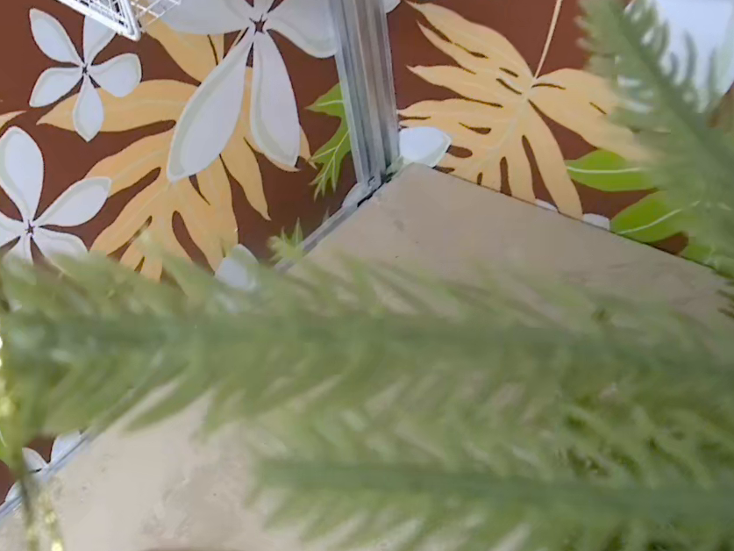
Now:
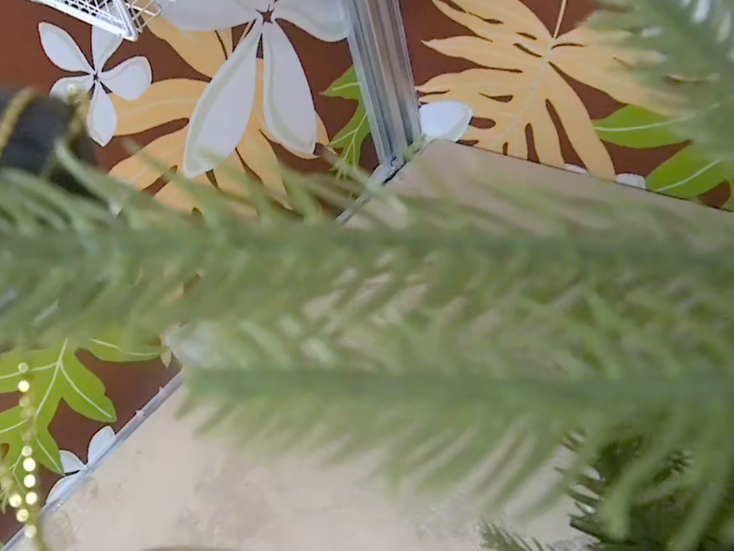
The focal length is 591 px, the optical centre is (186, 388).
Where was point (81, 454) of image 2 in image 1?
[44, 453]
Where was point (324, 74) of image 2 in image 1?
[311, 88]
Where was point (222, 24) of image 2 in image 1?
[215, 29]
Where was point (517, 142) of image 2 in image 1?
[492, 174]
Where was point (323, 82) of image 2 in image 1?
[309, 96]
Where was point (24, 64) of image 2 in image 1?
[12, 50]
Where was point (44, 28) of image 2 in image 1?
[35, 14]
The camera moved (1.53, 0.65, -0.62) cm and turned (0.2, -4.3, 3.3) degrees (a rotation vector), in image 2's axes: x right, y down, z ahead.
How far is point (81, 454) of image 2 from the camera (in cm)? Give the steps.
In image 1: (44, 453)
Lens distortion: small
Without the rotation = (44, 453) rotated by (-0.2, 4.3, -3.3) degrees = (94, 461)
Shift in x = 94 - 81 = 13 px
Pixels from centre = 94 - 186 = -92 px
Depth = (focal length × move right - pixels from centre × move ahead) / shift = (591 × 1.53 - (-92) × (-0.62)) / 13 = (904.23 - 57.04) / 13 = 847.19 / 13 = 65.2 cm
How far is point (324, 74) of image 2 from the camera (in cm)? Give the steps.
In image 1: (311, 88)
Lens distortion: small, but non-square pixels can throw off triangulation
Depth by eye ≈ 60.1 cm
